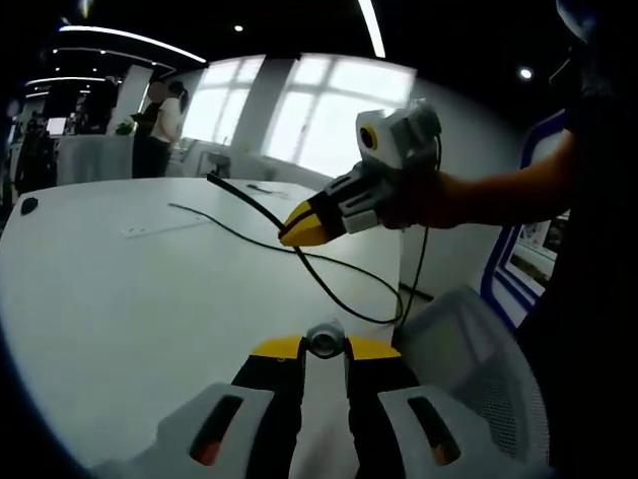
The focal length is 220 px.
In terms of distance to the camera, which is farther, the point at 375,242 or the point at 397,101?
the point at 397,101

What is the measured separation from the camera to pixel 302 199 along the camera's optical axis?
1.48 m

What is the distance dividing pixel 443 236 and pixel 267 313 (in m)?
2.40

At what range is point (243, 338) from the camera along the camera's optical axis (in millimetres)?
267

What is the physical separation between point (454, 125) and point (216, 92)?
4.09m

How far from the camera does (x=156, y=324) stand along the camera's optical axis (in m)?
0.21

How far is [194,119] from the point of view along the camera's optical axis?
3.40 m

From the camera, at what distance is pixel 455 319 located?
294mm

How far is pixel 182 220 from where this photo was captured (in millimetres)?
532

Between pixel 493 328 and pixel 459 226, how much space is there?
234.3cm

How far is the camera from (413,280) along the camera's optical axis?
2.41 meters

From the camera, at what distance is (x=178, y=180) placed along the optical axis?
3.058 ft

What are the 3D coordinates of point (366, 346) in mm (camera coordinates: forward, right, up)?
(97, 24, -54)

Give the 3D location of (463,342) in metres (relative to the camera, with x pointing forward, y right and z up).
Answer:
(0.245, 0.218, -0.157)

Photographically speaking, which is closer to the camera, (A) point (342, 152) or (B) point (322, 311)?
(B) point (322, 311)

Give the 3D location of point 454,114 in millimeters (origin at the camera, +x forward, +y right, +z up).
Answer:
(1848, 1595, 1493)

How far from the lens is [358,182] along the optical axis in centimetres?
22.5

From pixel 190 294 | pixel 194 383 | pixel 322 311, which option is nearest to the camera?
pixel 194 383

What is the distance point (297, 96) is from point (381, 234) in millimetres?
2565

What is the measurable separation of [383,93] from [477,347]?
2864 mm

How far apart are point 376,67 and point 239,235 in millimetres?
2932

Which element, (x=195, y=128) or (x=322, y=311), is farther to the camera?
(x=195, y=128)

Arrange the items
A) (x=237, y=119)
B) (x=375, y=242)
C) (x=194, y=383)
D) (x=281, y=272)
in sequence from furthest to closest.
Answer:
(x=237, y=119), (x=375, y=242), (x=281, y=272), (x=194, y=383)
